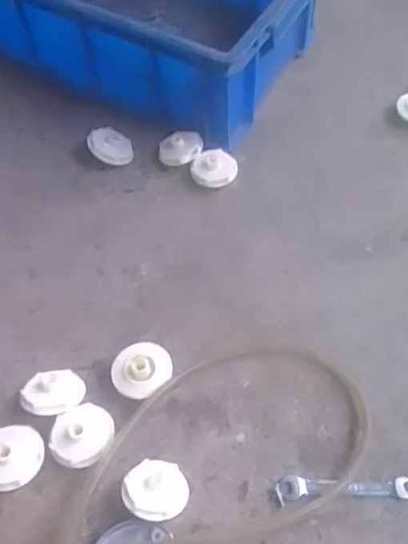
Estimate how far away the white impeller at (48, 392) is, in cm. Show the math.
Opposite edges: (19, 392), (86, 392)
Physical size ~ 6.1 cm
Size in the image = 86 - 19 = 67 px
Focal length ~ 570 px
Depth = focal length * physical size / size in the image = 570 * 6.1 / 67 = 51.9 cm
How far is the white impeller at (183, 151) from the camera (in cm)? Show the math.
Opposite edges: (158, 148), (202, 148)
Physical size ~ 5.4 cm
Size in the image = 202 - 158 = 44 px
Depth = focal length * physical size / size in the image = 570 * 5.4 / 44 = 70.0 cm
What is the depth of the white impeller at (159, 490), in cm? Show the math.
Opposite edges: (120, 490), (189, 490)
Physical size ~ 5.8 cm
Size in the image = 189 - 120 = 69 px
Depth = focal length * physical size / size in the image = 570 * 5.8 / 69 = 47.9 cm
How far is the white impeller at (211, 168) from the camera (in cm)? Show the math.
Opposite edges: (190, 168), (238, 168)
Physical size ~ 5.8 cm
Size in the image = 238 - 190 = 48 px
Depth = focal length * physical size / size in the image = 570 * 5.8 / 48 = 68.9 cm
